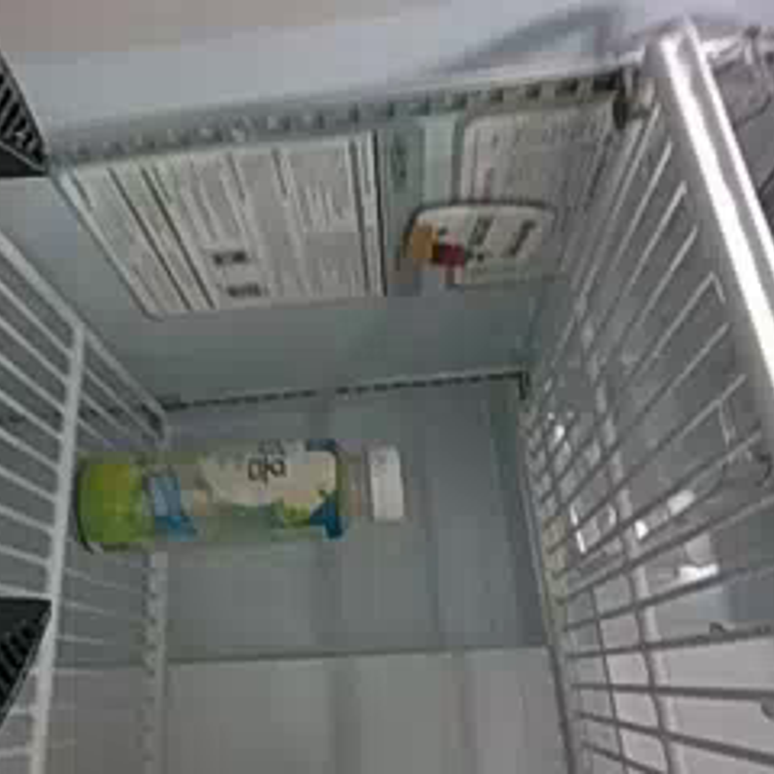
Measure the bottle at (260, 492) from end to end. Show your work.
Actual span ≈ 17.3 cm
Edges: (79, 506), (401, 482)
Span in pixels = √((401 − 79)² + (506 − 482)²) = 323 px
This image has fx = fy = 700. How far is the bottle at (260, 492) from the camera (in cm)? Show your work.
Distance from the camera = focal length × actual span / span in pixels = 700 × 17.3 / 323 = 37.5 cm
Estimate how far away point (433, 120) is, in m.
0.286
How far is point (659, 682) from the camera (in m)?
0.294
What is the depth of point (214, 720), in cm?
47.7
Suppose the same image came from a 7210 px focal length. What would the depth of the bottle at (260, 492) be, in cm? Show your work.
Distance from the camera = focal length × actual span / span in pixels = 7210 × 17.3 / 323 = 386.2 cm
